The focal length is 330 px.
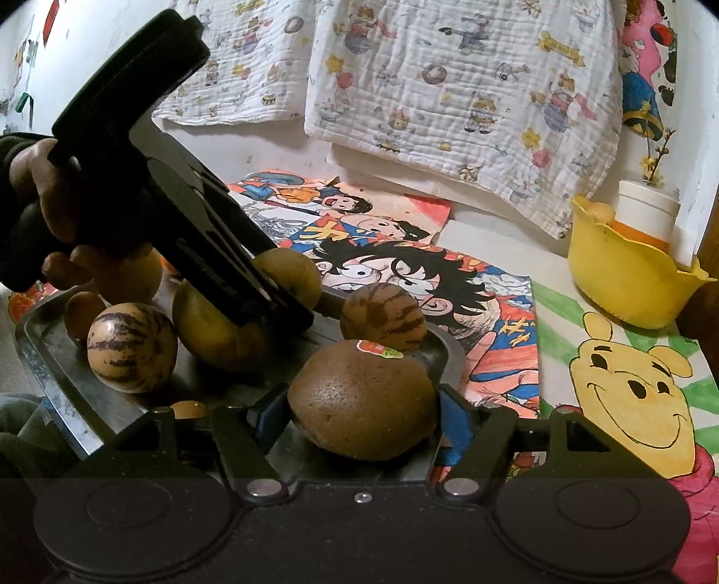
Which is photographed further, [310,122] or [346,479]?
[310,122]

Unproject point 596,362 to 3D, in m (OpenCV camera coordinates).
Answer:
(0.196, 0.044, 0.231)

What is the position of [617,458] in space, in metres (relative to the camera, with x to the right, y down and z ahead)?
(0.058, 0.034, 0.055)

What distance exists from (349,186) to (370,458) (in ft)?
1.663

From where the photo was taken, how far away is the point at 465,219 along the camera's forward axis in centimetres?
49.0

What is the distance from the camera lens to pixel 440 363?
0.661ft

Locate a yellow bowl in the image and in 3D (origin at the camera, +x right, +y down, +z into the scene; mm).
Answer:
(625, 279), at (267, -32, 266)

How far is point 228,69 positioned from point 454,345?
2.236 feet

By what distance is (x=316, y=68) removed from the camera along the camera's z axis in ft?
1.320

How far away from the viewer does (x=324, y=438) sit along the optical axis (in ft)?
0.361

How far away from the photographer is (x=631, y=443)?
15.9 centimetres

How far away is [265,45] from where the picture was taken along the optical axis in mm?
457

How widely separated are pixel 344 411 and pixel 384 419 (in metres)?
0.014

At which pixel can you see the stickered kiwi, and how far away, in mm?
[360,400], 109 mm

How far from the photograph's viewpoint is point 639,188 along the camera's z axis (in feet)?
0.827

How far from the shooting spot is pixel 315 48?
15.43 inches

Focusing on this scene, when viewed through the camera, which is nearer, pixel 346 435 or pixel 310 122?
pixel 346 435

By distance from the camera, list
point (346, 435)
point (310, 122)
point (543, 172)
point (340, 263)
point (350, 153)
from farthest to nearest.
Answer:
point (350, 153) > point (310, 122) > point (543, 172) > point (340, 263) > point (346, 435)
